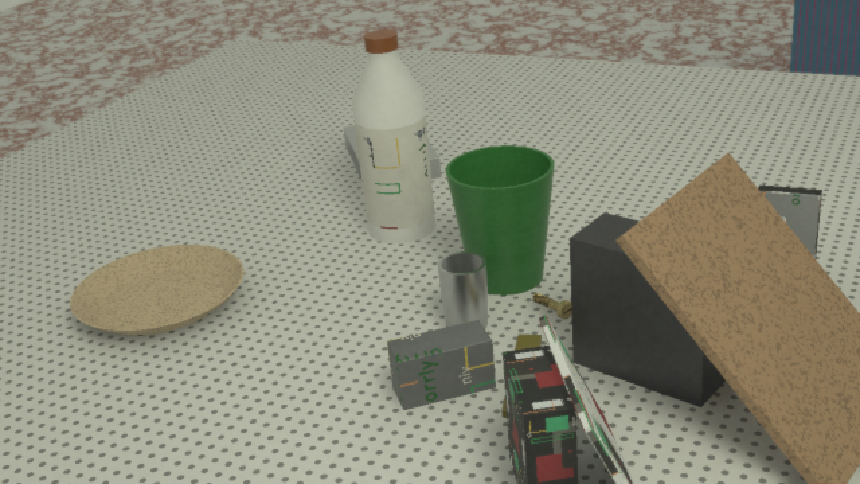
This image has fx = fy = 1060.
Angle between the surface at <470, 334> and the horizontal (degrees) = 0
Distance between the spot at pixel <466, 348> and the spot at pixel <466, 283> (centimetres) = 7.7
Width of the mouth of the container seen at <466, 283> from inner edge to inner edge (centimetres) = 3.3
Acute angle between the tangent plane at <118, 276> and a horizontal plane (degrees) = 37
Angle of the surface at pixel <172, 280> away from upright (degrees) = 90
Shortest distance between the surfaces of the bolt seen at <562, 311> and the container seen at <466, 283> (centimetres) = 4.1
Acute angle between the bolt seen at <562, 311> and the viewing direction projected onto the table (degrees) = 41
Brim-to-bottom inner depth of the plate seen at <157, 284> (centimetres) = 1.5
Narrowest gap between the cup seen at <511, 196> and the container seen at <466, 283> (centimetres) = 2.4
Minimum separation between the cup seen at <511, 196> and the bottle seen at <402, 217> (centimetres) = 6.9
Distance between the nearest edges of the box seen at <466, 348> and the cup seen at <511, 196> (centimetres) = 9.9
